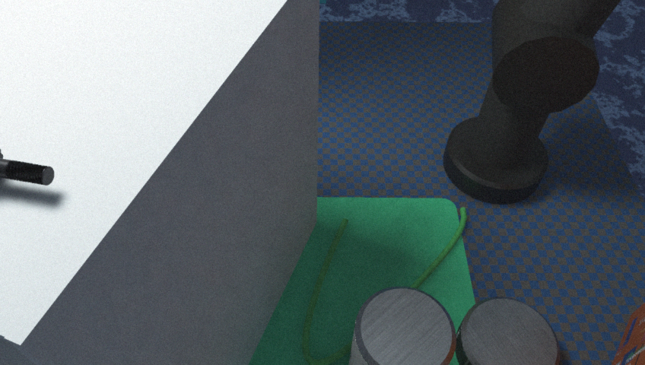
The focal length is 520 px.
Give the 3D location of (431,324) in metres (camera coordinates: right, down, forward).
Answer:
(0.080, 0.104, 0.383)

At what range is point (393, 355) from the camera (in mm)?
368

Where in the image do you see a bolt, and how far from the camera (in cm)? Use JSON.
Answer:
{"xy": [26, 172], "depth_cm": 20.7}

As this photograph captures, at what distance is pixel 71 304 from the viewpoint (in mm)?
196

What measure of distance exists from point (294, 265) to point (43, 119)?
326 mm

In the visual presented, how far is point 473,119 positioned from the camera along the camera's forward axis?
2.054ft

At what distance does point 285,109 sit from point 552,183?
389 millimetres

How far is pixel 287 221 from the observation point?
453 millimetres

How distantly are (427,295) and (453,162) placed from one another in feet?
0.75

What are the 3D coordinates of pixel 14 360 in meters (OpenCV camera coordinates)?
(-0.274, 0.158, 0.465)

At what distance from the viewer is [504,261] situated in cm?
54.4

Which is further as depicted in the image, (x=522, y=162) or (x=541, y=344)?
(x=522, y=162)

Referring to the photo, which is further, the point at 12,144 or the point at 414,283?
the point at 414,283

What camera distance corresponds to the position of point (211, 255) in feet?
1.02

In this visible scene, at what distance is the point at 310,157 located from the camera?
18.28 inches

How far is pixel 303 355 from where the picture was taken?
473 millimetres

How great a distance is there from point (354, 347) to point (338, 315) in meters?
0.12

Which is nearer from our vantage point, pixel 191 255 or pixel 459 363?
pixel 191 255
